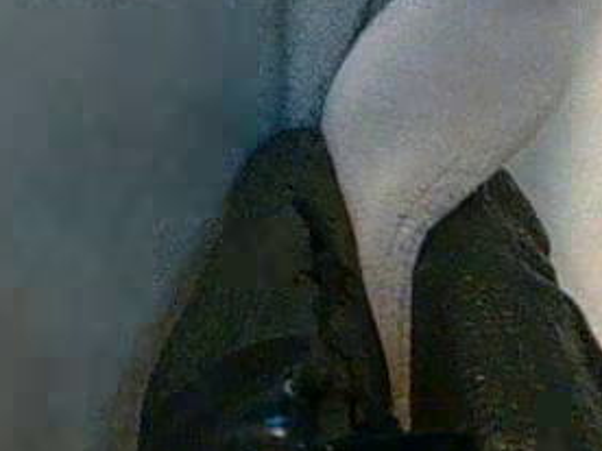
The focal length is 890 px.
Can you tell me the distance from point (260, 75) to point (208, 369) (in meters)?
0.037

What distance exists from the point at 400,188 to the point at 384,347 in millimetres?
14

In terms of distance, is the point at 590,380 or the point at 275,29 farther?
the point at 275,29

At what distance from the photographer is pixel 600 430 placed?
0.064m

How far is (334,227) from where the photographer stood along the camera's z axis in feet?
0.248

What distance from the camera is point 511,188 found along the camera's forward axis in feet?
0.276

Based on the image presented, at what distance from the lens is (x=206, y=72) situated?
3.55 inches

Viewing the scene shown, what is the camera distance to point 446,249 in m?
0.076

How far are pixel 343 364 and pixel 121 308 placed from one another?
2.9cm

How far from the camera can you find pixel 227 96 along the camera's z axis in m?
0.092

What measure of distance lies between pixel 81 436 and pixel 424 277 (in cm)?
3.7

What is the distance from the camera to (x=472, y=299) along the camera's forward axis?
7.1 centimetres

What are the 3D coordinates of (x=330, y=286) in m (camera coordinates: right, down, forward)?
(0.002, 0.005, 0.070)

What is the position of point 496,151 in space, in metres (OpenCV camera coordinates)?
(0.018, -0.007, 0.083)

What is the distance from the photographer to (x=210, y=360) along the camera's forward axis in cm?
6.8

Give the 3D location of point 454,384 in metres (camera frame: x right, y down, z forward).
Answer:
(0.011, 0.012, 0.068)

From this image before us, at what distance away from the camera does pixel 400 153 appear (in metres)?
0.082
